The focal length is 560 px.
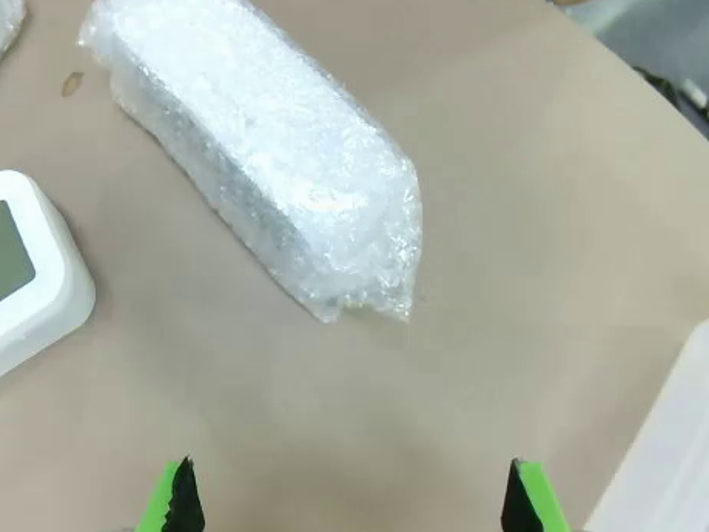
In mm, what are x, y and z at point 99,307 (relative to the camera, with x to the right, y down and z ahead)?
(-100, 15, 205)

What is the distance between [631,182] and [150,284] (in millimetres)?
215

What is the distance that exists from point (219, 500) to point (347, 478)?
1.95 inches

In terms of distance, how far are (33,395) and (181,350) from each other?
0.213 feet

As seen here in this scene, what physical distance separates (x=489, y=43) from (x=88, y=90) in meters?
0.186

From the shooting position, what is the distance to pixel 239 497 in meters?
0.193

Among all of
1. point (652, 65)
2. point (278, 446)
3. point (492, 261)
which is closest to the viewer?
point (278, 446)

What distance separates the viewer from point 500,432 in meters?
0.207

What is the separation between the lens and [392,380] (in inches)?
8.19

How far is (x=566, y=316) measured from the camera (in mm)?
221

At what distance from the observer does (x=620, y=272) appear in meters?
0.227

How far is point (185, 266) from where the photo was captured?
211mm

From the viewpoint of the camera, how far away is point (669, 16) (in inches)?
49.38

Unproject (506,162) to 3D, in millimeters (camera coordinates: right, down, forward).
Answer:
(65, -45, 234)

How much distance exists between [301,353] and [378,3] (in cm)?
16.8

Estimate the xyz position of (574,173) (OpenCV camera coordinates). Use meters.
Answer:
(0.098, -0.042, 0.236)

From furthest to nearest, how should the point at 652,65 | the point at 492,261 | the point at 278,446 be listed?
the point at 652,65
the point at 492,261
the point at 278,446

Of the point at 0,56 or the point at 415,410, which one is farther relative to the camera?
the point at 0,56

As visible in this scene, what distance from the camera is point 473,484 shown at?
202mm

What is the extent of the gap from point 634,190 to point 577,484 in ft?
0.436

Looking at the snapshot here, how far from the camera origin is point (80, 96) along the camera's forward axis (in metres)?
0.226

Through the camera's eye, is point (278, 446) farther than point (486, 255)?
No
